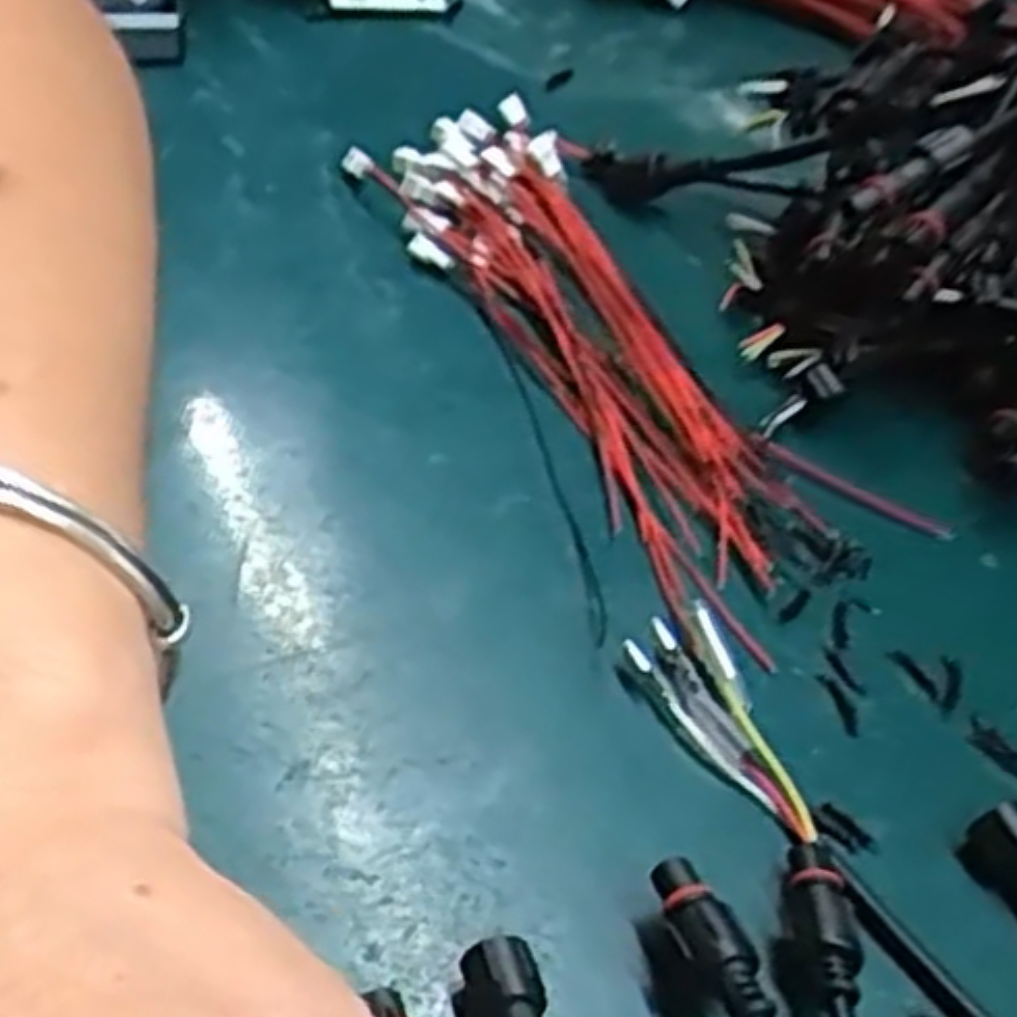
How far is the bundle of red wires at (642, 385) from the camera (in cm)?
35.0
